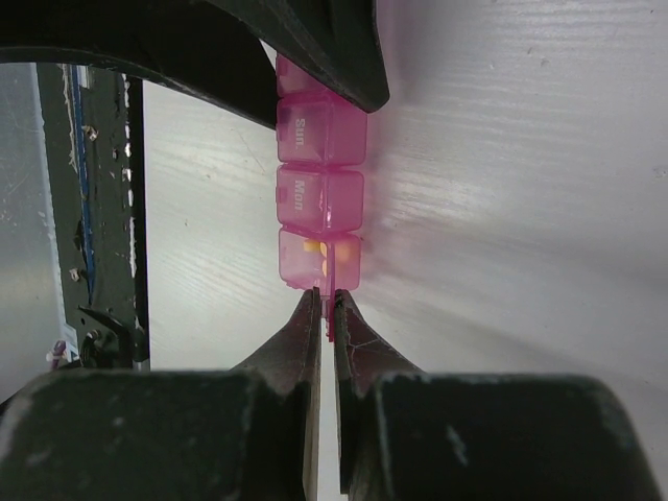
distance from the pills at (312, 247) to the point at (39, 221) (millimeters): 328
closer one (the point at (67, 292), the pills at (312, 247)): pills at (312, 247)
camera range to the point at (437, 317) (millimeters): 181
